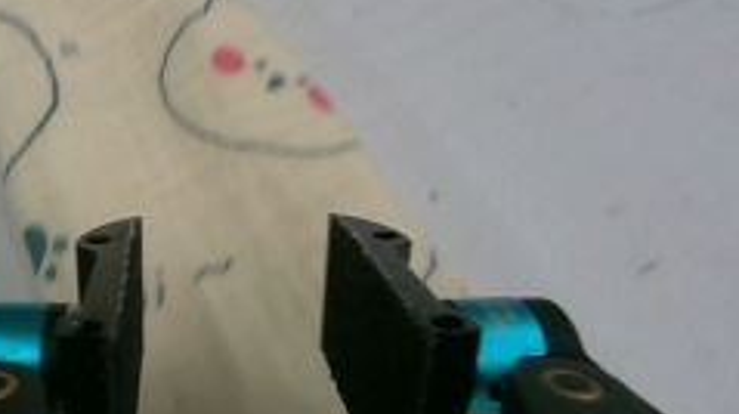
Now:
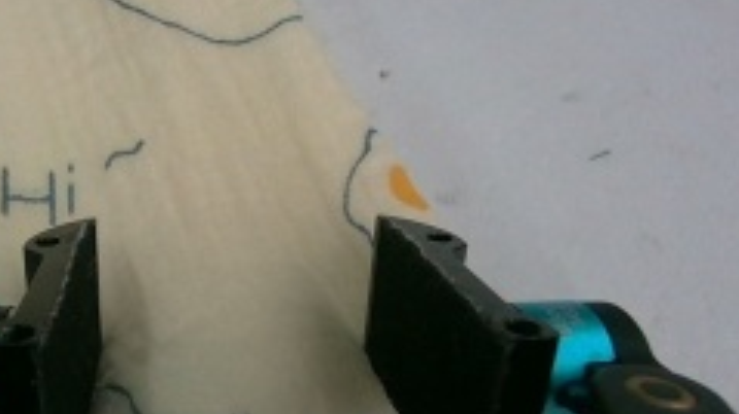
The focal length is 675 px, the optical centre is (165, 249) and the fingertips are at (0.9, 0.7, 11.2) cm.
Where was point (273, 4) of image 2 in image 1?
[327, 132]
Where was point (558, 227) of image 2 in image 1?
[614, 343]
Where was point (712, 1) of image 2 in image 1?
out of view
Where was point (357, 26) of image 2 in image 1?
[405, 148]
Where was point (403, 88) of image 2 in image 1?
[454, 207]
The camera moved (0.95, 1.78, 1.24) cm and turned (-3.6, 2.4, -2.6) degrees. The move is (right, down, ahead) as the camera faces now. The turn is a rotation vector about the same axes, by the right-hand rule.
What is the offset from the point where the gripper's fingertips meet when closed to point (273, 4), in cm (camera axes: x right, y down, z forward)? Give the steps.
Same point in image 1: (327, 132)
Lens distortion: small
Without the rotation = (327, 132) rotated by (3.6, -2.4, 2.6) degrees = (305, 96)
Parallax in y = 96 − 4 = 92 px
Pixels from centre = 96 − 249 = -153 px
Depth = (focal length × move down − pixels from centre × move ahead) / parallax = (675 × 1.78 − (-153) × 1.24) / 92 = (1201.5 − (-189.72)) / 92 = 1391.22 / 92 = 15.1 cm
Right of the camera = (x − centre x) × depth / focal length = (273 − 165) × 15.1 / 675 = 2.4 cm
Down from the camera = (y − centre y) × depth / focal length = (4 − 249) × 15.1 / 675 = -5.5 cm
Offset = (right, down, depth) − fingertips = (2.4, -5.5, 15.1) − (0.9, 0.7, 11.2) = (1.5, -6.2, 3.9) cm
Is that point where the fingertips would close? no
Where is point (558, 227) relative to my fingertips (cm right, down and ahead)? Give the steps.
Same point in image 1: (614, 343)
Lens distortion: small
Without the rotation = (614, 343) rotated by (3.6, -2.4, 2.6) degrees = (568, 317)
Parallax in y = 317 − 227 = 90 px
Pixels from centre = 317 − 249 = 68 px
Depth = (focal length × move down − pixels from centre × move ahead) / parallax = (675 × 1.78 − 68 × 1.24) / 90 = (1201.5 − 84.32) / 90 = 1117.18 / 90 = 12.4 cm
Right of the camera = (x − centre x) × depth / focal length = (558 − 165) × 12.4 / 675 = 7.2 cm
Down from the camera = (y − centre y) × depth / focal length = (227 − 249) × 12.4 / 675 = -0.4 cm
Offset = (right, down, depth) − fingertips = (7.2, -0.4, 12.4) − (0.9, 0.7, 11.2) = (6.3, -1.1, 1.2) cm
Is that point where the fingertips would close? no
